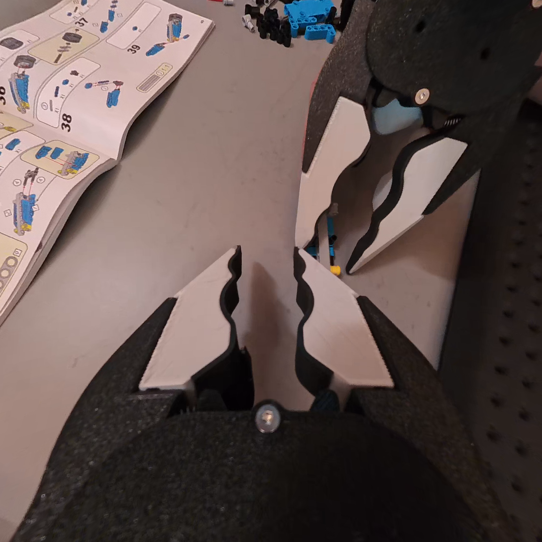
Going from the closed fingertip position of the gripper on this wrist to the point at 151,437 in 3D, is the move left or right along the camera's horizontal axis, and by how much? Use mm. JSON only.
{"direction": "left", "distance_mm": 25}

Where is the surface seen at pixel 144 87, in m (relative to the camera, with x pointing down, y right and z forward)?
(-0.157, -0.108, 0.195)

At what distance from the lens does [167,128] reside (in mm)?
199

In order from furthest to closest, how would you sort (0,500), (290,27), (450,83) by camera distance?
(290,27) > (0,500) > (450,83)

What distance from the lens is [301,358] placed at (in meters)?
0.07

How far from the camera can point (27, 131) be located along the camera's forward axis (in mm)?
170

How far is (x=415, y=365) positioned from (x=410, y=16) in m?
0.14

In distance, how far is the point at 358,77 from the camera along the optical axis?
0.11m

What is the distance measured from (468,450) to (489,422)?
0.519 feet

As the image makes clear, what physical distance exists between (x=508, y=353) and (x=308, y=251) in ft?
0.53

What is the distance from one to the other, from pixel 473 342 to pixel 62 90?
0.37m

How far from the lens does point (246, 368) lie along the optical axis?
0.16 meters

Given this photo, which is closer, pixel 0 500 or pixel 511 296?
pixel 0 500

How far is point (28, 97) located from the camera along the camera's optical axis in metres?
0.18

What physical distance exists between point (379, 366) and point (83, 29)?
34.7cm

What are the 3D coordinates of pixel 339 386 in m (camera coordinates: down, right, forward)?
(0.033, 0.019, 0.064)

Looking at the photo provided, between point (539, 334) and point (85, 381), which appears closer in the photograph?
point (85, 381)

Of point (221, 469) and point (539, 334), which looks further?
point (539, 334)

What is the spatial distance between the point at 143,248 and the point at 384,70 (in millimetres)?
179

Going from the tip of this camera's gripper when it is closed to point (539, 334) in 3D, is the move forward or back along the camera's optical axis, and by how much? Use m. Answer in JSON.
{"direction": "forward", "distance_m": 0.021}

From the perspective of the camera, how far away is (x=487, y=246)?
19.2 centimetres

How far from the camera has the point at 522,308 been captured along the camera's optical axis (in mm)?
177

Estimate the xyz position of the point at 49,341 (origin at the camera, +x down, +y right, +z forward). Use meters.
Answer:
(0.046, -0.145, 0.149)

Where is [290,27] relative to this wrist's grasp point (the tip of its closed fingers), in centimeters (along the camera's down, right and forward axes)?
(-24.1, 2.0, 8.6)

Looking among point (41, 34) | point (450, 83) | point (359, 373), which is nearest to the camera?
point (359, 373)

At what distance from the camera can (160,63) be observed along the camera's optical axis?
0.684 ft

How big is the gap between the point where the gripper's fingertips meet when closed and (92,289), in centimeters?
12.9
